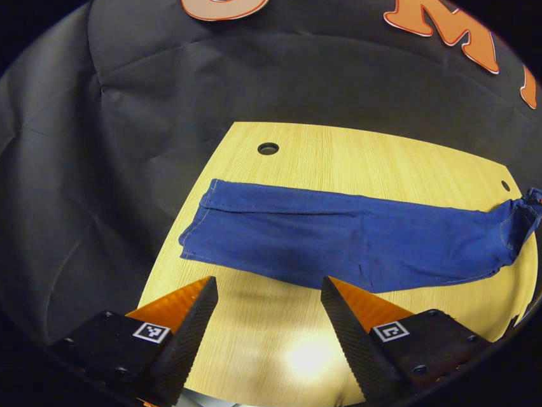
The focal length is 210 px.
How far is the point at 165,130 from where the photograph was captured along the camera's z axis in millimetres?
545

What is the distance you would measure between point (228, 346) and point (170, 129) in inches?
25.49

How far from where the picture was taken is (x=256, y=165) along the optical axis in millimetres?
412

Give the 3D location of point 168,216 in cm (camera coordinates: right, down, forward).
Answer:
(-41.2, 6.1, 74.8)

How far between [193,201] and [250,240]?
14.5 centimetres

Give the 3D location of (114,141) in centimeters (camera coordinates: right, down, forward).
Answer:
(-48.6, -21.5, 46.4)

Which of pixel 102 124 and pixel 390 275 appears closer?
pixel 390 275

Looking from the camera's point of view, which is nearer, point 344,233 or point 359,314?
point 359,314

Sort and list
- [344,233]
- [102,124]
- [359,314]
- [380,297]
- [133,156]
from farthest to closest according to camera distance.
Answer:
1. [133,156]
2. [102,124]
3. [344,233]
4. [380,297]
5. [359,314]

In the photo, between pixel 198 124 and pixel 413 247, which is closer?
pixel 413 247

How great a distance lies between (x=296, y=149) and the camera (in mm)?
440

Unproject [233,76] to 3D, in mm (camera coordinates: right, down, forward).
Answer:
(-96, -376, 428)

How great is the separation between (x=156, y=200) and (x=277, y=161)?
20.81 inches

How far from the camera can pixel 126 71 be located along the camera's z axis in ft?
1.111

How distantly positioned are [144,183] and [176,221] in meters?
0.421

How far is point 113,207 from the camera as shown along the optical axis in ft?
1.736

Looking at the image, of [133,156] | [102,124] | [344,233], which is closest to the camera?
[344,233]

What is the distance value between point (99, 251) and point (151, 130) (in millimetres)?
467

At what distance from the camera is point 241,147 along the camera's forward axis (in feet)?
1.509

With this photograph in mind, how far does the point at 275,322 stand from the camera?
213 mm

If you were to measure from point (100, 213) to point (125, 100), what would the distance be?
0.399m

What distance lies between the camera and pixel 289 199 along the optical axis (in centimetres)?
33.9

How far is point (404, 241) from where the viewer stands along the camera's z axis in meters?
0.268
